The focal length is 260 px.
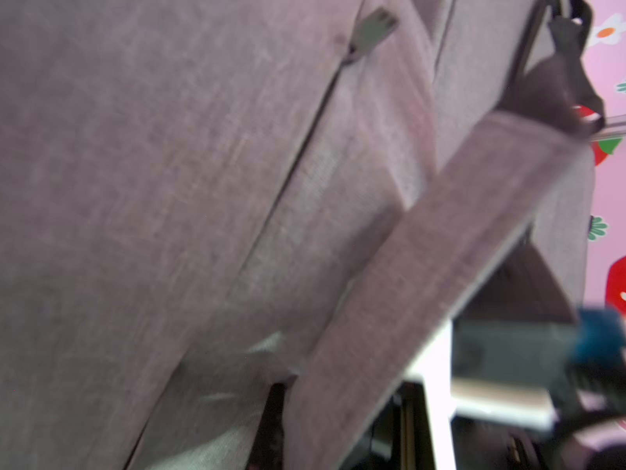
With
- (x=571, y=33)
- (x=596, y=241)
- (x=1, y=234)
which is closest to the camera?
(x=1, y=234)

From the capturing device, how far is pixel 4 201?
0.051 m

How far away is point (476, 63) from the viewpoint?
0.690 feet

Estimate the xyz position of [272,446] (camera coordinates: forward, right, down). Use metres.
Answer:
(0.064, -0.010, 0.049)

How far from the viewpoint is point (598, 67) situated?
506mm

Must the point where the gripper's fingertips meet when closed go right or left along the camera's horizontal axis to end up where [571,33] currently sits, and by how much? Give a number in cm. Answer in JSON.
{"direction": "right", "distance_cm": 27.5}

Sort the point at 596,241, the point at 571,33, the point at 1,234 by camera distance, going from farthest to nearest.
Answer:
the point at 596,241 → the point at 571,33 → the point at 1,234

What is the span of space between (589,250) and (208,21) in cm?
86.5

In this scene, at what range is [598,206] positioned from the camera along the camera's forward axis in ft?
2.097

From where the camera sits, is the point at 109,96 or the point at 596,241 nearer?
the point at 109,96

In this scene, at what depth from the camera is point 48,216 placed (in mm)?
54

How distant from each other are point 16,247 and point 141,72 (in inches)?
1.77

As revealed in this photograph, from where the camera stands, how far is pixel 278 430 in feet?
0.227

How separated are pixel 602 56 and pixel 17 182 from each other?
29.83 inches

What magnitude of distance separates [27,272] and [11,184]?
18 millimetres

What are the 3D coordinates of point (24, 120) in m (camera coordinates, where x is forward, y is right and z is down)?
(0.052, -0.061, -0.023)

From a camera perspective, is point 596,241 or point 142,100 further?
point 596,241

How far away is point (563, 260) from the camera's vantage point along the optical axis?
1.420ft

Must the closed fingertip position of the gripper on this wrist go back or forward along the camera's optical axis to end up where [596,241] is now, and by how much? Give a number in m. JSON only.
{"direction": "forward", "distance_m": 0.534}

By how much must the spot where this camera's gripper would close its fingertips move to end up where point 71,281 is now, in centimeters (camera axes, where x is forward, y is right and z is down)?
(-3.7, -5.0, -4.1)

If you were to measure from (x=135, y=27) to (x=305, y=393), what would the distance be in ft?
0.314

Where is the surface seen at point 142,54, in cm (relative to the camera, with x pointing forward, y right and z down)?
(5.6, -3.8, -3.8)

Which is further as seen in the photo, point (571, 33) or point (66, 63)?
point (571, 33)

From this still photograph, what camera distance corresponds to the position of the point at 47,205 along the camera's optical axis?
0.054 meters

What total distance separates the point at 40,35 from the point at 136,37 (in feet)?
0.060

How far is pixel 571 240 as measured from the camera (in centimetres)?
45.5

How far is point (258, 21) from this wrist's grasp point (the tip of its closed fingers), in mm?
105
